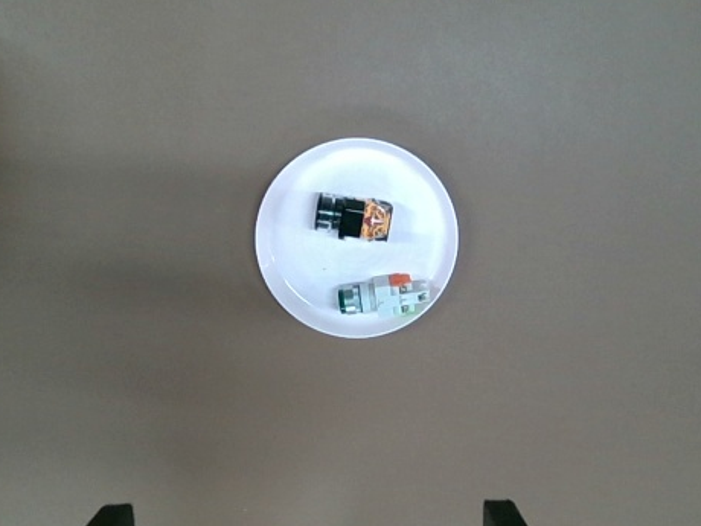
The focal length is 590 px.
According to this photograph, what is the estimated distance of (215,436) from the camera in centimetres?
60.6

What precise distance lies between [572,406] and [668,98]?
0.990ft

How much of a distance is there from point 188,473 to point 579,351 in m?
0.42

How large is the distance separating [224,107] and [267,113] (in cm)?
3.8

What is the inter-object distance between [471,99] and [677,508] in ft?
1.59

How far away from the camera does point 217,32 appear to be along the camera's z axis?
51.5cm

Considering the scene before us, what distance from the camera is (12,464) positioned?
2.028 ft

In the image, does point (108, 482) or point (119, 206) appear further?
point (108, 482)

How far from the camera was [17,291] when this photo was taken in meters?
0.57

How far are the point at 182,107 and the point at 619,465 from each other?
0.56 meters

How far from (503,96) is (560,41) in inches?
2.49

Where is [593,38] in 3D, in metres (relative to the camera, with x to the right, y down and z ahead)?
(0.206, -0.190, 0.511)

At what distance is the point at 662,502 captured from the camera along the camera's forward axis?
0.61 meters

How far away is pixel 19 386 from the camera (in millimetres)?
596

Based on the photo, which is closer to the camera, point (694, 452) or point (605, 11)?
point (605, 11)

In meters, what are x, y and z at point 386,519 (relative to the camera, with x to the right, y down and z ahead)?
(0.039, 0.279, 0.626)

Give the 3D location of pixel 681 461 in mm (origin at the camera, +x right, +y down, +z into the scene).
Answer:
(347, 208, 603)

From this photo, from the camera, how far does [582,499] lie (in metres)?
0.62

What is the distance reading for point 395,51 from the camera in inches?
20.31

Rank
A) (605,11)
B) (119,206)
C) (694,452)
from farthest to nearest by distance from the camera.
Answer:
(694,452) > (119,206) > (605,11)

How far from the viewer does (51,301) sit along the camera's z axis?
1.883 feet

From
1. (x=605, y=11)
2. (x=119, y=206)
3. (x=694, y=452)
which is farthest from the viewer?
(x=694, y=452)

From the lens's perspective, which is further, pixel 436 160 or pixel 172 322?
pixel 172 322
